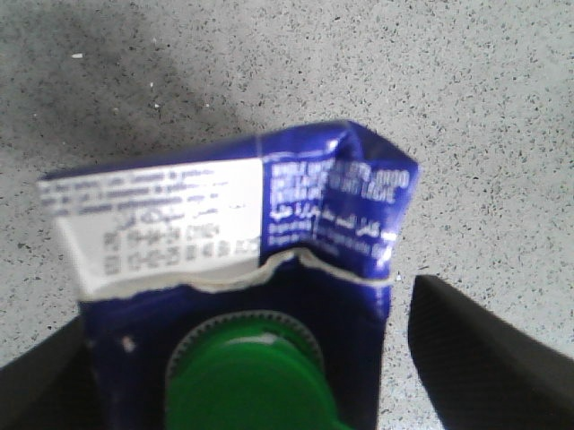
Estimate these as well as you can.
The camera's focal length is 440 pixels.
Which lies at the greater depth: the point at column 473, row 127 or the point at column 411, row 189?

The point at column 473, row 127

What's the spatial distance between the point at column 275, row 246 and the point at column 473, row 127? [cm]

24.1 cm

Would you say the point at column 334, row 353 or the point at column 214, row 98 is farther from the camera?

The point at column 214, row 98

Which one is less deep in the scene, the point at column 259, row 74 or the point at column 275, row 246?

The point at column 275, row 246

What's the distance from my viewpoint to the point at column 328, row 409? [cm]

7.9 cm

